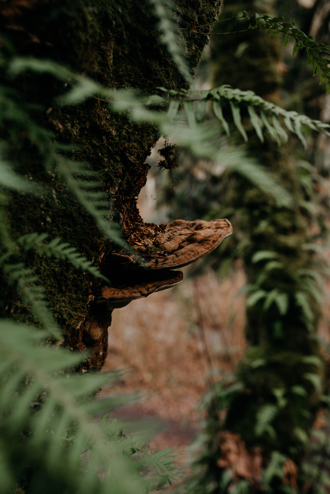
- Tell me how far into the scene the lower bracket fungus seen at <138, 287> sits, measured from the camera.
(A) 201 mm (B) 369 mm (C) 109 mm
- B
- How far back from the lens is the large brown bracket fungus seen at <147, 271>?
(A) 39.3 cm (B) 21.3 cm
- A
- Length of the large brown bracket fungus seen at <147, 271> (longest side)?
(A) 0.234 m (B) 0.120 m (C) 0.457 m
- A
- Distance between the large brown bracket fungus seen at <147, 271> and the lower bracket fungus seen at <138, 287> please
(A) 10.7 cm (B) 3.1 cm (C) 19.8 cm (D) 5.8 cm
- B
